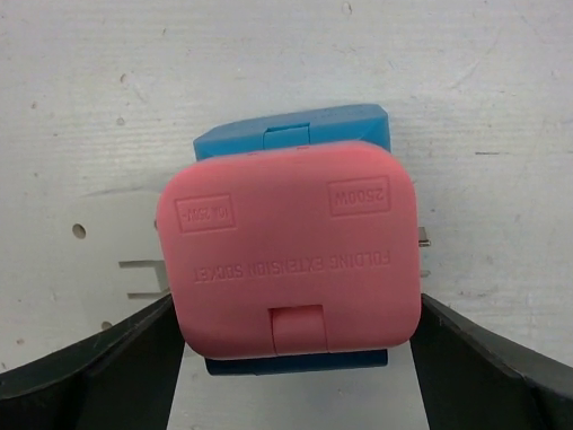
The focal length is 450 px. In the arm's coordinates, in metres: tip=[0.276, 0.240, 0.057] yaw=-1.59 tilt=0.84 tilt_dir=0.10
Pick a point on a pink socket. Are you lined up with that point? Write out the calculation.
Pink socket: at (290, 244)
Spot straight below the gripper: (297, 305)
Error right in the image: about 0.005 m
Error up in the image: about 0.021 m
Image right, in the arm's axes = (cos(yaw), sin(yaw)) = (cos(-1.59), sin(-1.59)) = (-0.019, -1.000)
Image up, in the arm's axes = (-sin(yaw), cos(yaw)) = (1.000, -0.019)
Move = error right * image right + error up * image up = 0.005 * (-0.019, -1.000) + 0.021 * (1.000, -0.019) = (0.021, -0.005) m
Target = tip + move = (0.276, 0.240) + (0.021, -0.005) = (0.297, 0.235) m
Distance to move = sqrt(0.021^2 + (-0.005)^2) = 0.022 m
Lined up (within 0.02 m)? 0.022 >= 0.02, so no
